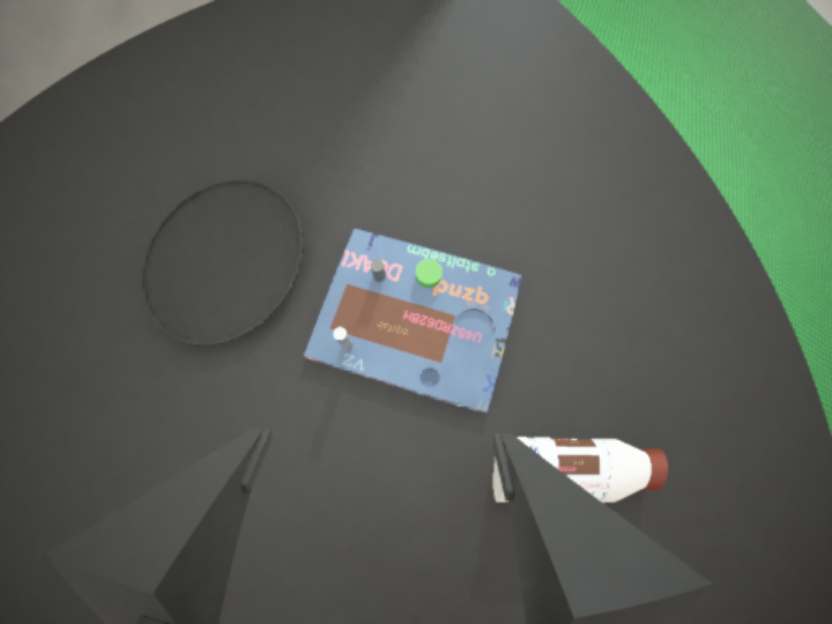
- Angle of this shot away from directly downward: 18°
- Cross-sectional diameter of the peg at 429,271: 0.019 metres
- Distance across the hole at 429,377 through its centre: 0.014 metres
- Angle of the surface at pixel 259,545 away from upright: 90°
